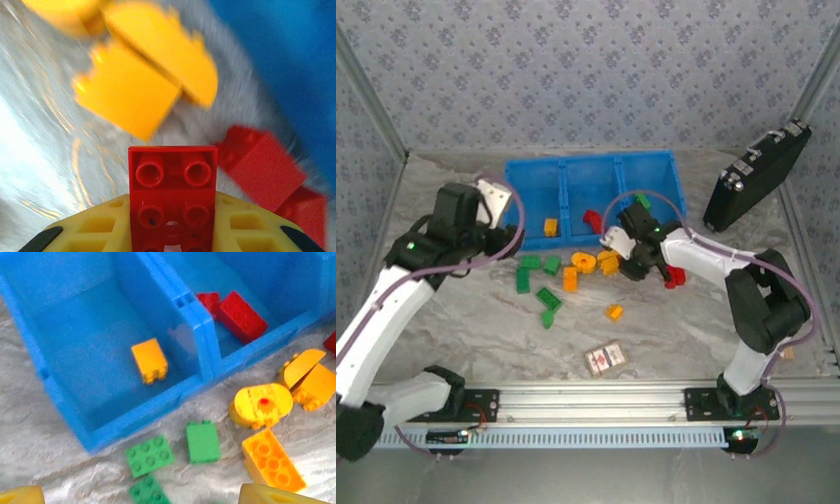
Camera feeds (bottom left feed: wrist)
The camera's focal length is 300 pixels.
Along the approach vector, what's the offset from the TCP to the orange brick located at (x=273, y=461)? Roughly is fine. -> Estimated 167 mm.
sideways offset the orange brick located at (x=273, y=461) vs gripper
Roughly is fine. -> 132 mm to the right or so.
